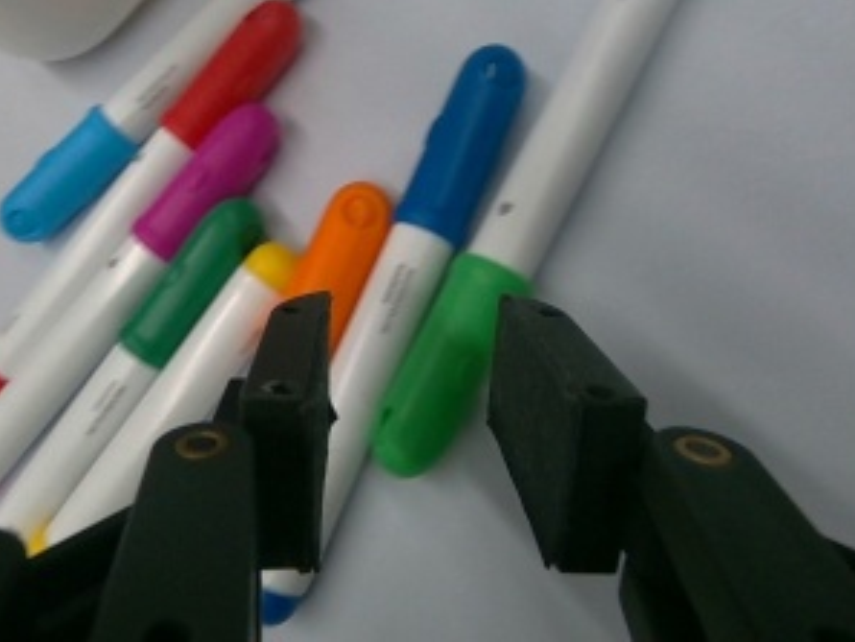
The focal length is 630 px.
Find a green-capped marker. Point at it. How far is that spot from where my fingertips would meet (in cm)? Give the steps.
Where the fingertips would meet: pixel (399, 333), depth ≈ 11.2 cm
Green-capped marker: pixel (447, 369), depth ≈ 12.9 cm
Forward = object depth - fingertip depth = 12.9 - 11.2 = 1.7 cm
Right of the fingertips ≈ 1.1 cm
Down from the fingertips ≈ 0.9 cm
Straight-line distance = √(forward² + right² + down²) = √(1.7² + 1.1² + 0.9²) = 2.2 cm
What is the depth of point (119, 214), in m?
0.171
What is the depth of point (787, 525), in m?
0.056
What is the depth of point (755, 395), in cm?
11.8
